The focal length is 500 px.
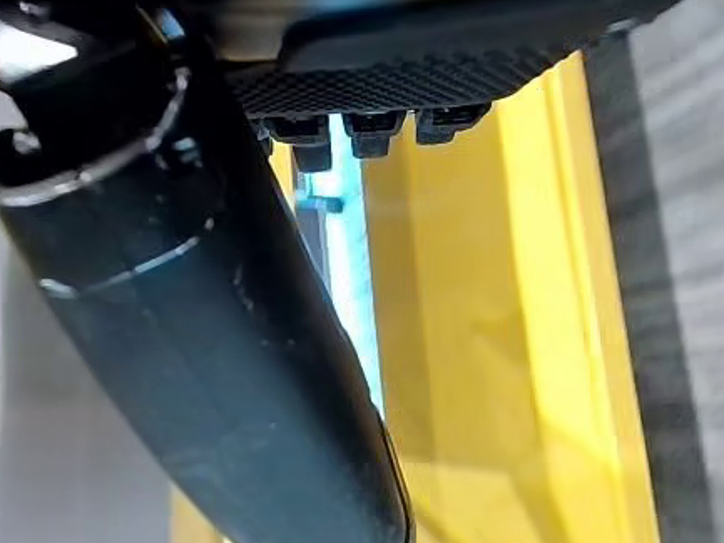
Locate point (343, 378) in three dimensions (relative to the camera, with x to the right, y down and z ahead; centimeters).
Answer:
(-0.3, 1.6, 7.5)

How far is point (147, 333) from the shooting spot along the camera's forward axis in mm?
56

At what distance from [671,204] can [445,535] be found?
0.57 metres

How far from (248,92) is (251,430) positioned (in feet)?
0.16

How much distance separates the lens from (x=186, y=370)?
2.35 inches

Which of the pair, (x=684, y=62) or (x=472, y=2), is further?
(x=684, y=62)

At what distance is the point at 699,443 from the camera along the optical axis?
664 millimetres

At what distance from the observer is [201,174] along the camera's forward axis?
2.06 inches

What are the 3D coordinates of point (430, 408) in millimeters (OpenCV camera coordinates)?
(108, 222, 820)

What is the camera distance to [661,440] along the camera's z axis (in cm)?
70.6

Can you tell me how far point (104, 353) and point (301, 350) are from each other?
2.4 centimetres

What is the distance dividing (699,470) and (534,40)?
0.77 meters

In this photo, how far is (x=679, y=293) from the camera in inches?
27.68

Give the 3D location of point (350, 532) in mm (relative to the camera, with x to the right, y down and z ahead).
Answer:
(-2, 45, 85)

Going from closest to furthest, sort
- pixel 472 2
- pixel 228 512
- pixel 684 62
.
pixel 472 2 → pixel 228 512 → pixel 684 62

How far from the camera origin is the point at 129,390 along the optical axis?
0.197 feet

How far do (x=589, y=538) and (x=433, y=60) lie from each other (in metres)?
0.63

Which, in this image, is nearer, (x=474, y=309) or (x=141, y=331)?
(x=141, y=331)

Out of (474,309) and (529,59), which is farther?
(474,309)

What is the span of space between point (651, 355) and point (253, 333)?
78.9 cm

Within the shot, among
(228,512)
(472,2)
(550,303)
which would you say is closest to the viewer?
(472,2)

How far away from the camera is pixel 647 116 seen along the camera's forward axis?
0.76 m

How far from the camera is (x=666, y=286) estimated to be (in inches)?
28.28
